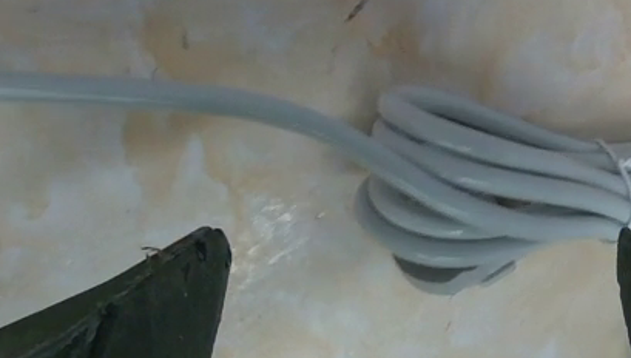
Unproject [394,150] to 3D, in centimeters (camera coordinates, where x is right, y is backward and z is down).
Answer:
(2.0, -16.6, -0.7)

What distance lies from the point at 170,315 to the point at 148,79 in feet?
0.245

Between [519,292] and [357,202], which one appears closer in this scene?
[357,202]

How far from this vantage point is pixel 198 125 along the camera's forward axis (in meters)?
0.183

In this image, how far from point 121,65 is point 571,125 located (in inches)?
5.57

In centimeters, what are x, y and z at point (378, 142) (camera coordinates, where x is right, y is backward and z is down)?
(1.6, -16.4, -0.9)

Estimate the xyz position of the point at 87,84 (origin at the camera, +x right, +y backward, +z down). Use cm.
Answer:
(-5.0, -15.8, -2.1)

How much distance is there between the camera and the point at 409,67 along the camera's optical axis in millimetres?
192

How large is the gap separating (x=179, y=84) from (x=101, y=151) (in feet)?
0.107

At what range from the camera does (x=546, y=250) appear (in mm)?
232

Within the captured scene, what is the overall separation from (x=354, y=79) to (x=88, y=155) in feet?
0.236

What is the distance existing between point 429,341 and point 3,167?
140mm

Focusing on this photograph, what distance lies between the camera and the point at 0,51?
16.4cm

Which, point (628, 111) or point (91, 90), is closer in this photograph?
point (91, 90)

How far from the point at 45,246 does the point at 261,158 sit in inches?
2.31

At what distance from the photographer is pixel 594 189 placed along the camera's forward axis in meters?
0.184

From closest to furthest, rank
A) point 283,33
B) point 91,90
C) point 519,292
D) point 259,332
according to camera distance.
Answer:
point 91,90 → point 283,33 → point 259,332 → point 519,292

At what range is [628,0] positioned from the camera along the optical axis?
0.206 metres

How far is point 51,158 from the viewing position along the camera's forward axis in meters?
0.176

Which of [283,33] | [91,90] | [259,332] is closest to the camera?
[91,90]

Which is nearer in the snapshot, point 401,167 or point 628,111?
point 401,167

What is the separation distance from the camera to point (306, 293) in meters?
0.210

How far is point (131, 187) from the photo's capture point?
184 millimetres
